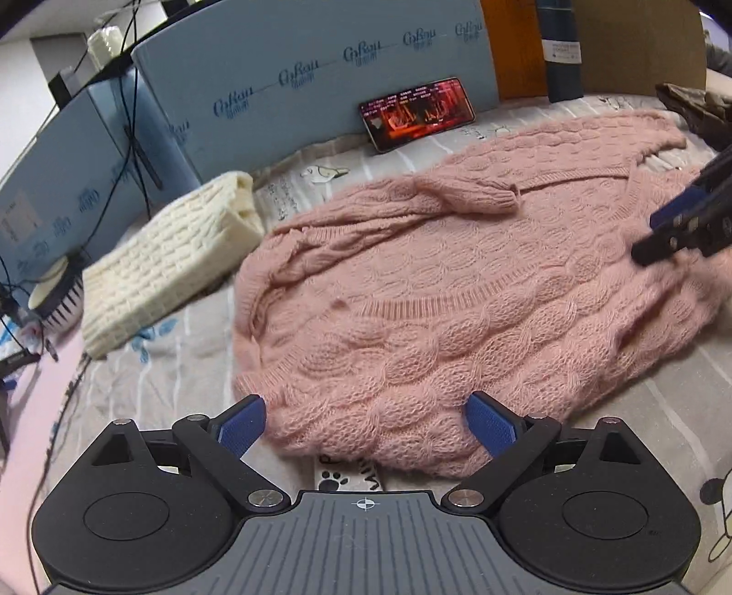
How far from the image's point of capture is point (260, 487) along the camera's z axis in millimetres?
64

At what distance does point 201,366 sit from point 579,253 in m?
0.265

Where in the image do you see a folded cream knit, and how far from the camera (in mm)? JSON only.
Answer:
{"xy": [169, 270], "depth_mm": 281}

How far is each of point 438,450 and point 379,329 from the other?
0.253 feet

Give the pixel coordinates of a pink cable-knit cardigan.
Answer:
(435, 293)

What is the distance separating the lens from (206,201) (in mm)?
319

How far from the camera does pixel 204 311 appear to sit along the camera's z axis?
0.271m

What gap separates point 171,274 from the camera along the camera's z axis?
0.910 feet

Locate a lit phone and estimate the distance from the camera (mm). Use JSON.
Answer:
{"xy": [417, 112], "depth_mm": 404}

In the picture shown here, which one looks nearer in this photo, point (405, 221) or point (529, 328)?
point (529, 328)

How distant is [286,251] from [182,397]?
132 mm

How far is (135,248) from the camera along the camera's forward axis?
320mm

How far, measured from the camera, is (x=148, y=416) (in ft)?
0.681

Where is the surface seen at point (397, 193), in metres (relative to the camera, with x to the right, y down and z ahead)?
(0.025, -0.100, 0.270)

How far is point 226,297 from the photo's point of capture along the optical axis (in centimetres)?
27.4

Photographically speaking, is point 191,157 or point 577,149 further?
point 191,157

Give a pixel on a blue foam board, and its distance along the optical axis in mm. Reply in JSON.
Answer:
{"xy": [298, 92], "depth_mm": 355}

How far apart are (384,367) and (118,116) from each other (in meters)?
0.469

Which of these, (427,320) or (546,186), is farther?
(546,186)

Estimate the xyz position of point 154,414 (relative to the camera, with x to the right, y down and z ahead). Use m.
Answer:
(-0.155, 0.072, 0.206)

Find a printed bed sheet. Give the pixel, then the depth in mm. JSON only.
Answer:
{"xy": [151, 380], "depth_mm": 232}

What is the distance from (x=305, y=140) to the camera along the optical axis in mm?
401
